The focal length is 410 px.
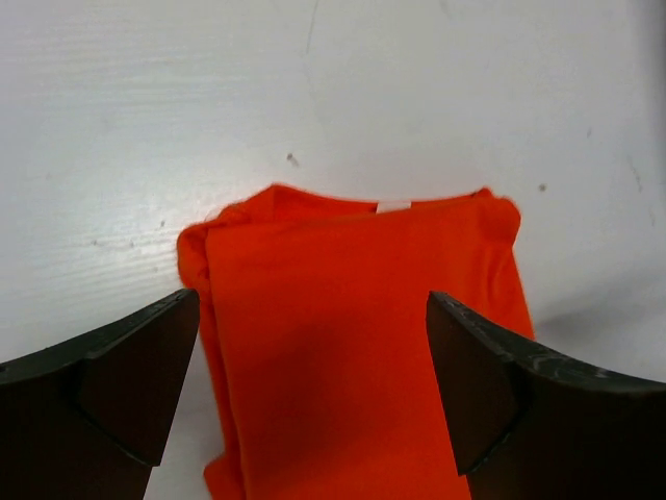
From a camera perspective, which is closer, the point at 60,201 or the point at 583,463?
the point at 583,463

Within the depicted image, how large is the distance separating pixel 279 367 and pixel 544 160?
0.27m

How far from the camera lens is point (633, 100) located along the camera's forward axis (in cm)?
36.6

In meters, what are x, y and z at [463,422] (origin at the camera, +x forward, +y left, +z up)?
(0.108, -0.037, -0.045)

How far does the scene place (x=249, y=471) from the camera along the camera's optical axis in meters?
0.23

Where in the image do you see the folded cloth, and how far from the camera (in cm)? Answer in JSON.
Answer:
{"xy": [354, 344], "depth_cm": 25.0}

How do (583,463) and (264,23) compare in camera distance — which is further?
(264,23)

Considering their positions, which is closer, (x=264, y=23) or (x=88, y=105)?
(x=88, y=105)

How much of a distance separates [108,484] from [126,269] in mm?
159

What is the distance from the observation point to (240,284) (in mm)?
233

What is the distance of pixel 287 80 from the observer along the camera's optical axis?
0.27 meters

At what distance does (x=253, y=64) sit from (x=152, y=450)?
0.23 meters

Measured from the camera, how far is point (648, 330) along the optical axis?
35.6 cm

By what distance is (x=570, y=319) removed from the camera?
32.9cm

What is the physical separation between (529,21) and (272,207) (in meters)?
0.27

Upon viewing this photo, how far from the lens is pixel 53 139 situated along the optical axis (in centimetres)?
22.3

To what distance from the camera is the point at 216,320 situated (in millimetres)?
231

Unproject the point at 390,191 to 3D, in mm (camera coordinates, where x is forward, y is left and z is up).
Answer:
(285, -46, 44)
